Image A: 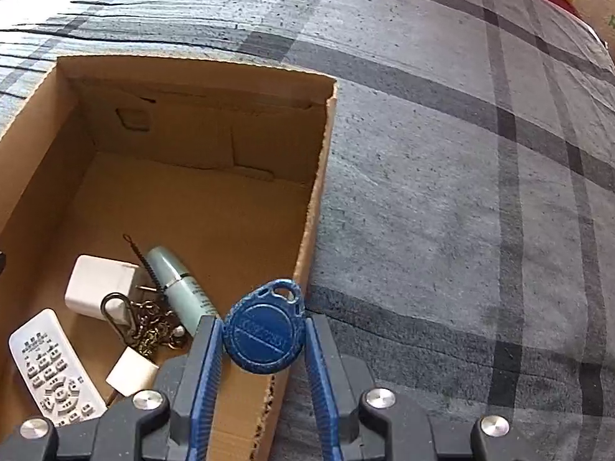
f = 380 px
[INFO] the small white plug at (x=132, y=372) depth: 22.1 centimetres
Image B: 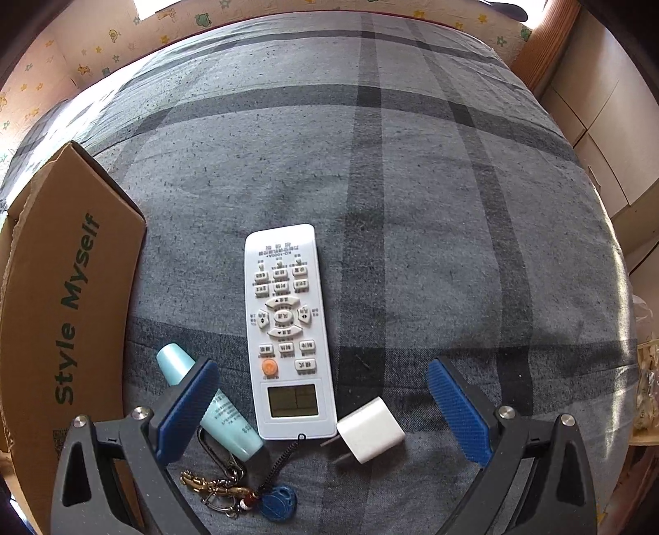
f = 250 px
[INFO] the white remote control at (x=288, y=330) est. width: 4.6 centimetres
